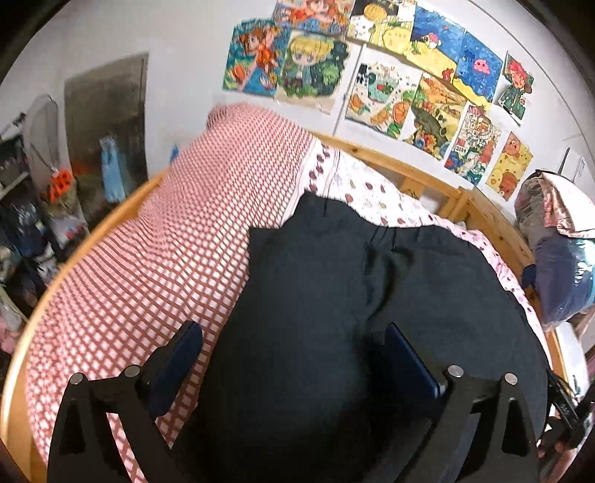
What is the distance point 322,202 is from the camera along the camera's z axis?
0.22m

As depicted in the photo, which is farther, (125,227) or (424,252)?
(125,227)

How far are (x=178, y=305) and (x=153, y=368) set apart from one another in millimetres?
110

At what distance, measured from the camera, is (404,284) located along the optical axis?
144mm

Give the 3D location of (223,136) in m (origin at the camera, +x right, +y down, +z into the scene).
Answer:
(-0.123, -0.212, 0.348)

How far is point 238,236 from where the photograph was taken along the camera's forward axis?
247 millimetres

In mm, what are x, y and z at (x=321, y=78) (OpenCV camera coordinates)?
(111, -738, 727)

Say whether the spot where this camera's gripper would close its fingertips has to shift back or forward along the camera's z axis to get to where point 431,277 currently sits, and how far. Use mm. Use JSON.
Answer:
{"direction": "forward", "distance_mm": 21}

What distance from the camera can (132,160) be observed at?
3.507 feet

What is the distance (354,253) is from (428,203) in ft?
3.59

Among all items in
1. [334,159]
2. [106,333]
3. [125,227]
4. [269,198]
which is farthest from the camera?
[334,159]

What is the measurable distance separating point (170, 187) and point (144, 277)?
17.2 centimetres

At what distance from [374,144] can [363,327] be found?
3.268 feet

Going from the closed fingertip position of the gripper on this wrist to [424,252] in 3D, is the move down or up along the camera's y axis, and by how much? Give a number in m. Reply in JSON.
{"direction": "up", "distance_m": 0.040}

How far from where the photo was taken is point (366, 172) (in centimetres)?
48.5

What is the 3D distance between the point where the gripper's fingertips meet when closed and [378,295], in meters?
0.06

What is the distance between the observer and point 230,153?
0.33 metres

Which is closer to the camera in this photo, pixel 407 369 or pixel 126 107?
pixel 407 369

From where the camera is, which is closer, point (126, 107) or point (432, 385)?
point (432, 385)

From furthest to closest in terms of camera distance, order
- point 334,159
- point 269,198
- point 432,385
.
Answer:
point 334,159 → point 269,198 → point 432,385

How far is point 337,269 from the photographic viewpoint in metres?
0.14

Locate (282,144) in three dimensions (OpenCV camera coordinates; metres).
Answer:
(-0.021, -0.208, 0.382)

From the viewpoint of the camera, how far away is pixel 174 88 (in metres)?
0.78

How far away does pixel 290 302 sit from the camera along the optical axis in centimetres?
11.7

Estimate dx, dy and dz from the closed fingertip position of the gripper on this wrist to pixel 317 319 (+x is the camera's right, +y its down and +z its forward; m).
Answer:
(0.012, -0.004, -0.017)

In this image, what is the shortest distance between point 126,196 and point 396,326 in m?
1.74

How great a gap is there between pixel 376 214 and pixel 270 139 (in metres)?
0.25
